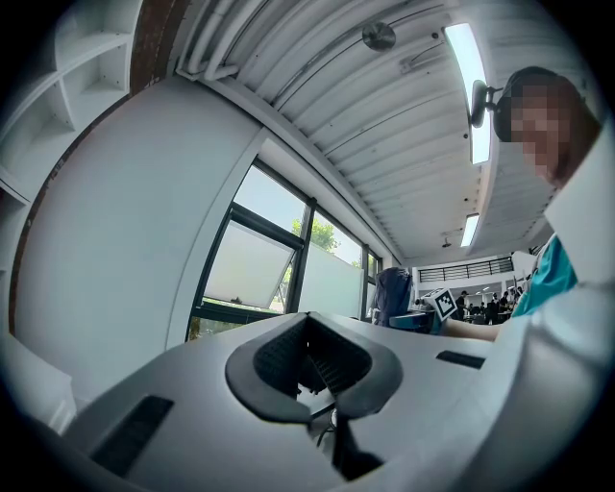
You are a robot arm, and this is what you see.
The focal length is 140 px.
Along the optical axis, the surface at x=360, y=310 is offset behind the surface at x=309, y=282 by 2.3 feet.
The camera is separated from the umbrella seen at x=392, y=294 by 1.1 feet.
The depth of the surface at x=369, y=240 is 9.3 feet.
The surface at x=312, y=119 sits 4.1 feet from the camera.
